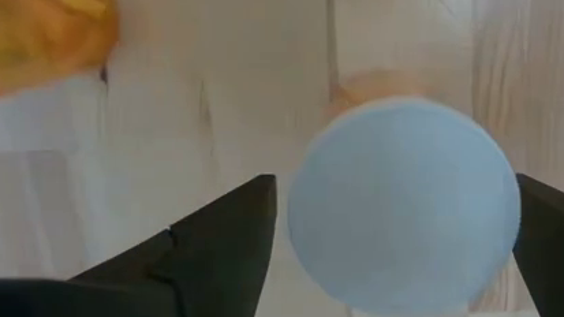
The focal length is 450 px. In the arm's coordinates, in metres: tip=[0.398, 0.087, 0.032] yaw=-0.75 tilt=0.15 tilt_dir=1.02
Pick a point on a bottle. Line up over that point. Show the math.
Bottle: pixel (14, 11)
Spot straight below the gripper: (391, 189)
Gap right in the picture ≈ -0.086 m
Gap up in the picture ≈ 0.043 m
Picture right, in the arm's axes = (cos(yaw), sin(yaw)) = (cos(-0.75), sin(-0.75)) = (0.732, -0.682)
Picture up, in the arm's axes = (-sin(yaw), cos(yaw)) = (0.682, 0.732)
Move = gap right · picture right + gap up · picture up = -0.086 · (0.732, -0.682) + 0.043 · (0.682, 0.732) = (-0.034, 0.090) m
Goal = tip + move = (0.398, 0.087) + (-0.034, 0.090) = (0.364, 0.177) m
Distance to move = √((-0.034)² + 0.090²) = 0.096 m
Lined up to begin with (within 0.02 m)? 0.096 ≥ 0.02, so no
